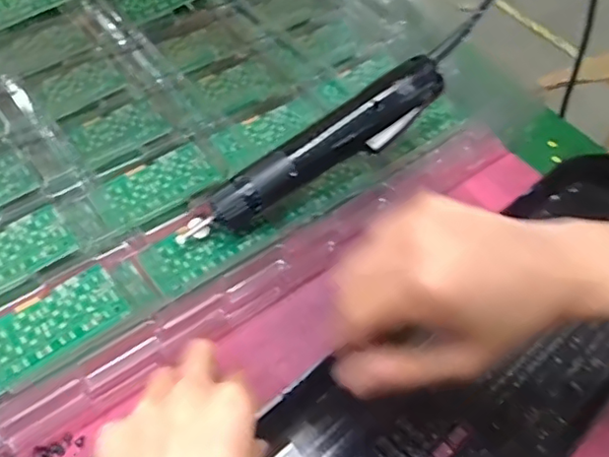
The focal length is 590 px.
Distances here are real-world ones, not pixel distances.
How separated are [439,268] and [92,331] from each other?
231mm

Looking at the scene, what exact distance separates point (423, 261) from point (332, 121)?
6.87 inches

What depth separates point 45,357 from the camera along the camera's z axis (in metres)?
0.372

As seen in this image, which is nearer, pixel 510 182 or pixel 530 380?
pixel 530 380

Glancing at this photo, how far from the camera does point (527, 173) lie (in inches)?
20.83

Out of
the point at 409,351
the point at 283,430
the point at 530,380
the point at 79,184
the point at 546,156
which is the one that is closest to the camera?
the point at 409,351

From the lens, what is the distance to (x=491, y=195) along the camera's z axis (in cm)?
51.7

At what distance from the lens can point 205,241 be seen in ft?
1.421

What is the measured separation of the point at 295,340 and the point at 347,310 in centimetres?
12.9

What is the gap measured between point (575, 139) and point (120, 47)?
443 mm

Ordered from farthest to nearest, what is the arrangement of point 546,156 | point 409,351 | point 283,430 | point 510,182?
point 546,156
point 510,182
point 283,430
point 409,351

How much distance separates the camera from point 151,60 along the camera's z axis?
54.9 centimetres

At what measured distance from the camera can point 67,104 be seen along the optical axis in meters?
0.510

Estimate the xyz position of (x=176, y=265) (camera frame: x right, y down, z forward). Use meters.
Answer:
(-0.090, 0.026, 0.420)

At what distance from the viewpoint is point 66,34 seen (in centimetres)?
57.1

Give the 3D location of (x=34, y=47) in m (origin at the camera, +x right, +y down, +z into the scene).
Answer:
(-0.254, -0.170, 0.558)

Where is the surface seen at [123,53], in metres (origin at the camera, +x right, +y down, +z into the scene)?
(-0.169, -0.164, 0.556)

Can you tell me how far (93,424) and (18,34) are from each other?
1.277 feet

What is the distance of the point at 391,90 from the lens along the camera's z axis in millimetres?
428

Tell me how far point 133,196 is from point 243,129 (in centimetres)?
11.3

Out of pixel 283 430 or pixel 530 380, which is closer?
pixel 283 430

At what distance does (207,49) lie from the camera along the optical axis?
575mm
